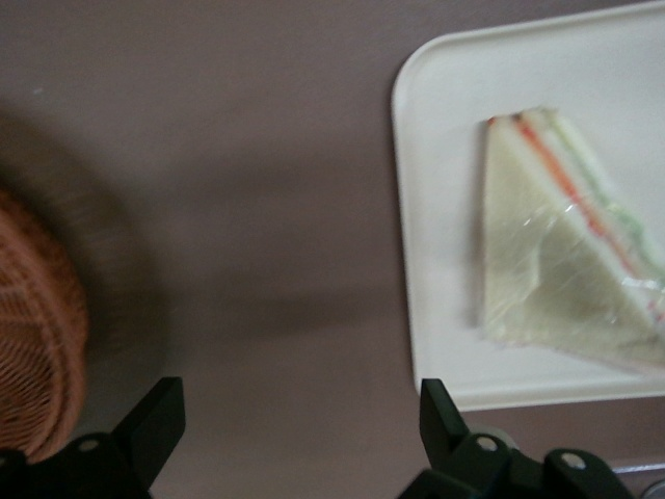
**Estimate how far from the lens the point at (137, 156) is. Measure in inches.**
approx. 10.5 inches

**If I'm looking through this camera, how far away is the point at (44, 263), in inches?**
approx. 9.4 inches

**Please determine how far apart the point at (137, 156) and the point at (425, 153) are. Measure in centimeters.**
approx. 18.8 centimeters

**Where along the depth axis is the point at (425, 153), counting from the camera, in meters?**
approx. 0.254 meters

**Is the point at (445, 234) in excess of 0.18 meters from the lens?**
yep

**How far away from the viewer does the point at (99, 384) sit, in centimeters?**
approx. 33.8 centimeters

